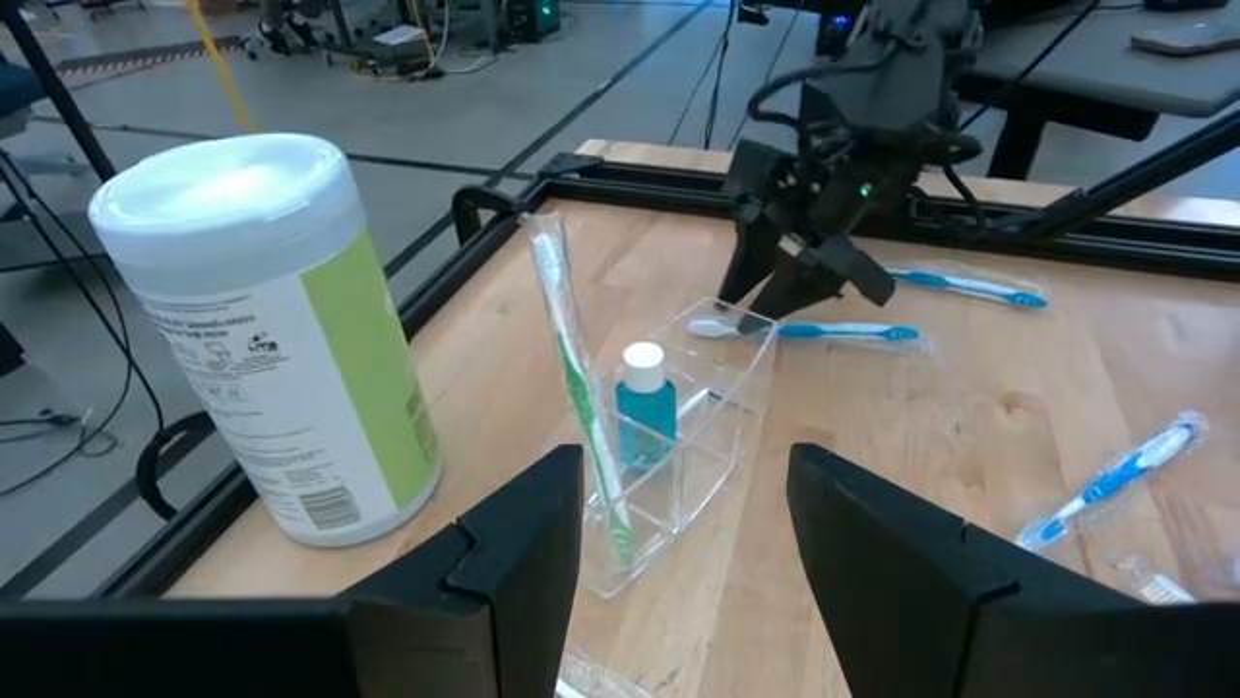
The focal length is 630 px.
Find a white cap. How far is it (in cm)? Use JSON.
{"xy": [644, 351], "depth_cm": 35.0}
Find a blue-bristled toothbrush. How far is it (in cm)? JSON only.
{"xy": [1165, 446], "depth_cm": 39.2}
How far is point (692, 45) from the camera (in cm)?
433.6
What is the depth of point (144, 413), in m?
1.738
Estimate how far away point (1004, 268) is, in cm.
57.2
